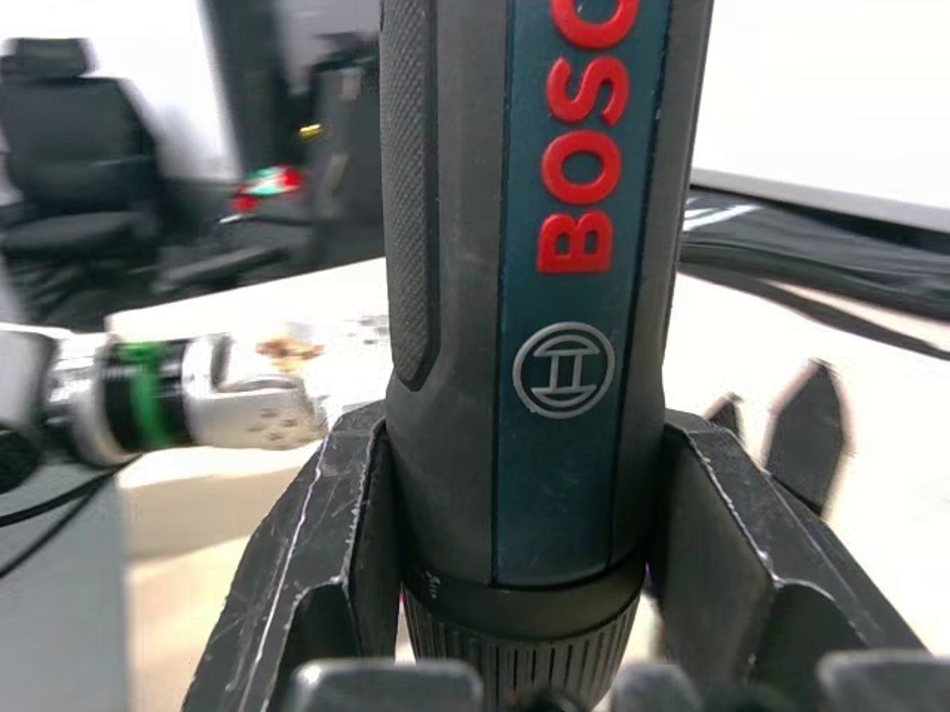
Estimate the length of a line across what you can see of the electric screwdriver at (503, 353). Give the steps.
Actual size ~ 3.2 cm
Edge pixels: (394, 353), (662, 353)
Apparent size = 662 - 394 = 268 px
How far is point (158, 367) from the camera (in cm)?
27.5
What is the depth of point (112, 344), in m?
0.280
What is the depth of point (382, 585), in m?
0.067
